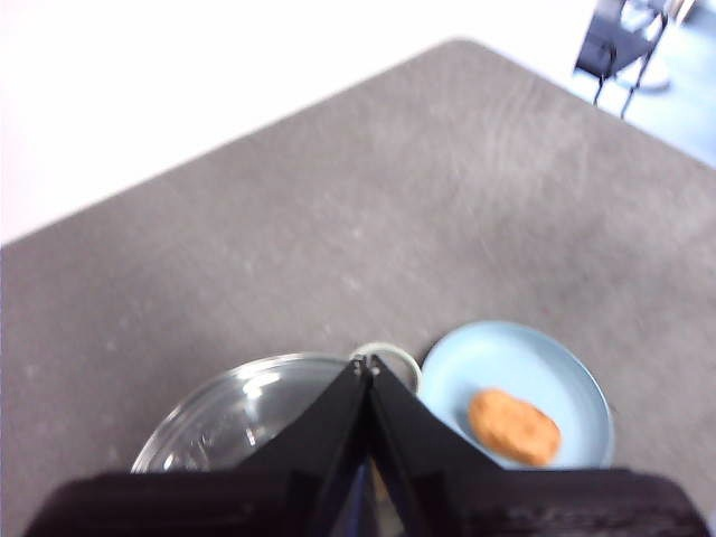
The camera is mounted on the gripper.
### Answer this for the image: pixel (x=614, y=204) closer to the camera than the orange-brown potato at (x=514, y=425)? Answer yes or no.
No

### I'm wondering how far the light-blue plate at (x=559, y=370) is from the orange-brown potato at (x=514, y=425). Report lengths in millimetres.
125 millimetres

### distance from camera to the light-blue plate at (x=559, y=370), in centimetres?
58.1 centimetres

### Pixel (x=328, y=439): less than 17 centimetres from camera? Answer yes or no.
Yes

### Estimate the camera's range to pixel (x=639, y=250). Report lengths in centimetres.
71.5 centimetres

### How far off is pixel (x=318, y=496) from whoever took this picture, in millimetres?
70 millimetres

